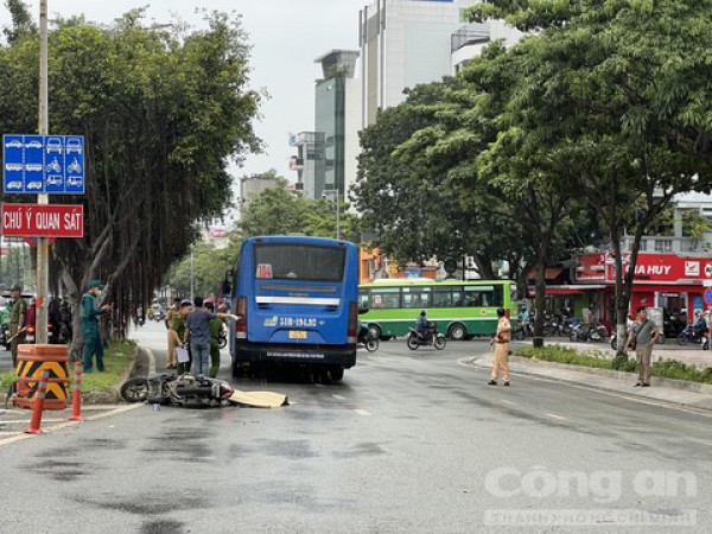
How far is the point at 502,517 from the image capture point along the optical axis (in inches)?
351

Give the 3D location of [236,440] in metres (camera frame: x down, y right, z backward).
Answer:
(2.06, -1.41, -13.93)

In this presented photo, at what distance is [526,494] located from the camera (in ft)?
32.9

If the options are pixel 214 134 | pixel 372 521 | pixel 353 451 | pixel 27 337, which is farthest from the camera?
pixel 214 134

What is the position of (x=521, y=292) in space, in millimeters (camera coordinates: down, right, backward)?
(1437, 9323, -66250)

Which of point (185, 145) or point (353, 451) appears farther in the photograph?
point (185, 145)

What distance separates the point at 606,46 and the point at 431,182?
34326 mm

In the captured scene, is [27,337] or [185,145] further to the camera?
[185,145]

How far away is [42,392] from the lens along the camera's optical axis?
1449cm

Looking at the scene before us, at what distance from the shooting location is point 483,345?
173ft

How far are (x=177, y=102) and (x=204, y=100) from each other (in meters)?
0.64

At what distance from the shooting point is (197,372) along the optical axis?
21016mm

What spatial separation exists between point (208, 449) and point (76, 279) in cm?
2244

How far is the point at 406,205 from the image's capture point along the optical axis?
5941 cm

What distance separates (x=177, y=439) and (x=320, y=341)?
10.8 meters

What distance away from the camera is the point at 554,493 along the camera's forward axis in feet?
33.3

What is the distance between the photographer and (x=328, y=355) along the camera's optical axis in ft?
81.1

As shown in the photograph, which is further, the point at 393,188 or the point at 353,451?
the point at 393,188

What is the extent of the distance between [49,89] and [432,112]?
62.3 ft

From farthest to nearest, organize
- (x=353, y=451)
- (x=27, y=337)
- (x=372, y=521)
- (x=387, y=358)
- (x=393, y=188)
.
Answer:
(x=393, y=188), (x=387, y=358), (x=27, y=337), (x=353, y=451), (x=372, y=521)

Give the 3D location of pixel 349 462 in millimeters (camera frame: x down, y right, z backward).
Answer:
(2006, -67, -12086)

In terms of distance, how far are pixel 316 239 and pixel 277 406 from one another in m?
6.82

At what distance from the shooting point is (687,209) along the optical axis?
200 ft
